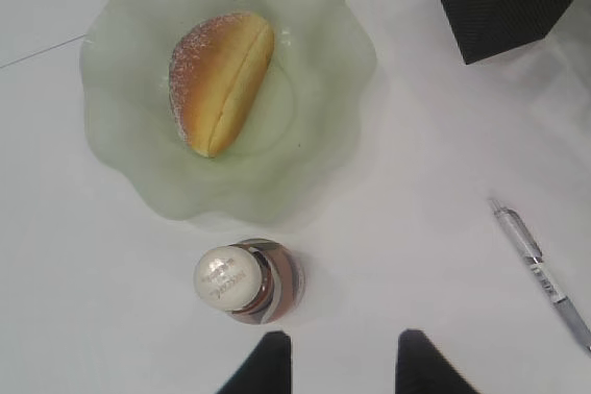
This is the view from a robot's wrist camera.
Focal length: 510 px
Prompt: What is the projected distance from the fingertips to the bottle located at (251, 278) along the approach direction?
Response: 12.7 cm.

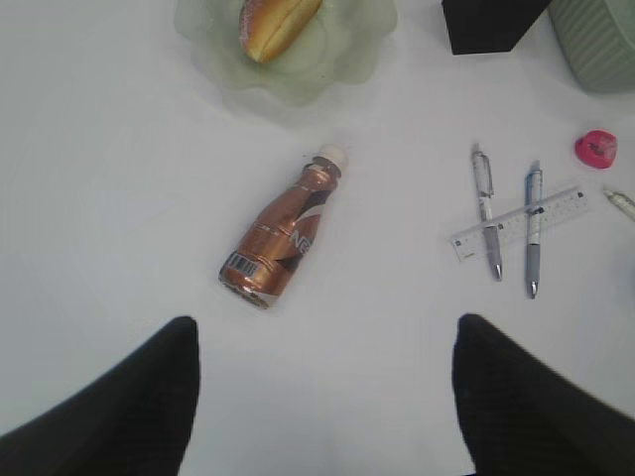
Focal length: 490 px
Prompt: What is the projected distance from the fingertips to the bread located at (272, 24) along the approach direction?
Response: 41.2 cm.

